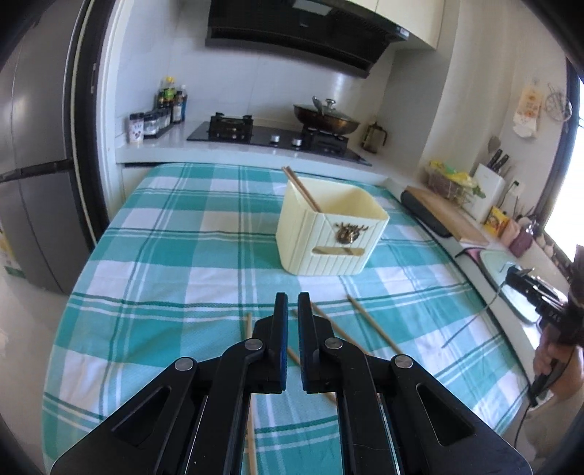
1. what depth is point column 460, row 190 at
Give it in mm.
783 millimeters
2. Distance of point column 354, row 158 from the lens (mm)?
909 millimeters
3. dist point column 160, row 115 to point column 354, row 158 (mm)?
833 millimeters
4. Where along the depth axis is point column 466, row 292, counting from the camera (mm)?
426 millimeters
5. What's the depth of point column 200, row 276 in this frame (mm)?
326 millimeters
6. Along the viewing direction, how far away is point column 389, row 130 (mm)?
1088 millimeters
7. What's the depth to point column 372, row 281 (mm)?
401 millimeters
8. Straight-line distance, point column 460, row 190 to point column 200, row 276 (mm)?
1052 millimeters
